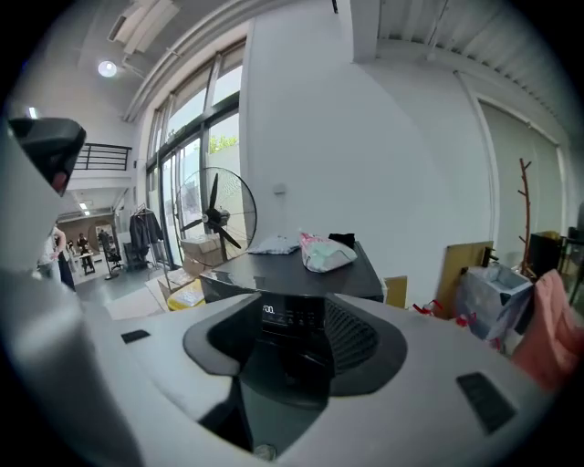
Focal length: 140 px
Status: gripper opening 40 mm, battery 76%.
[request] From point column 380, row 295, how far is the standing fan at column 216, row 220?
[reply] It's about 118.2 centimeters.
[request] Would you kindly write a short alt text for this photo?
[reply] A wide fisheye view from a gripper shows a white-walled room with a large fan, tall windows and a dark table holding a few soft items.
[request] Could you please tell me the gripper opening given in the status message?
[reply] The gripper opening is given as 40 mm.
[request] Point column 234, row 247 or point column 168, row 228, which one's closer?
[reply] Pretty sure it's point column 234, row 247.
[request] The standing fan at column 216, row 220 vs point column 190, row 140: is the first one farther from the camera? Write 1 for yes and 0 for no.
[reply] 0
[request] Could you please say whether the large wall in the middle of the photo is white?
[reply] Yes, it's white.
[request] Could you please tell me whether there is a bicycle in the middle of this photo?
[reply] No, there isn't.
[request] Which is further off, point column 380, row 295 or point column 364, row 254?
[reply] Point column 364, row 254 sits farther back.
